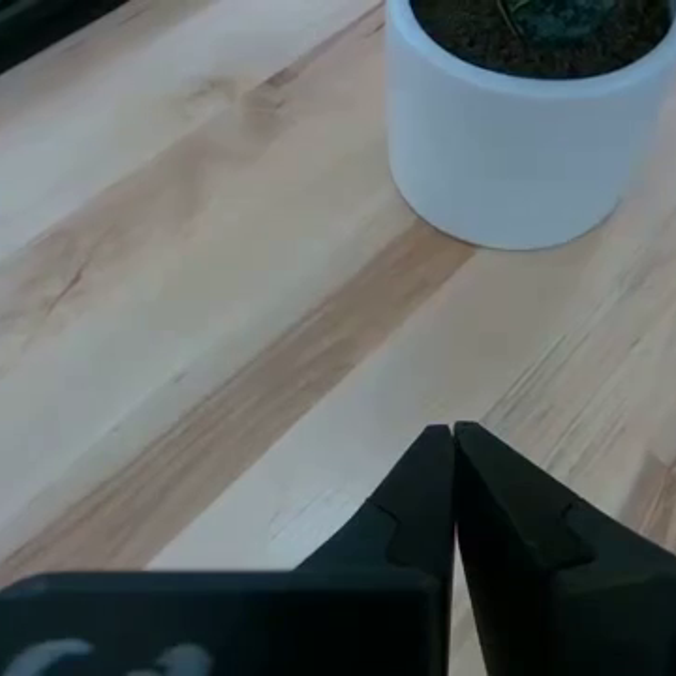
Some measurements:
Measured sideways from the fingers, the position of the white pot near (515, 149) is 0.027 metres right.
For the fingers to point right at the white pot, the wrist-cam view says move up.
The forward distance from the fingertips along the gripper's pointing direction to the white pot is 0.100 metres.
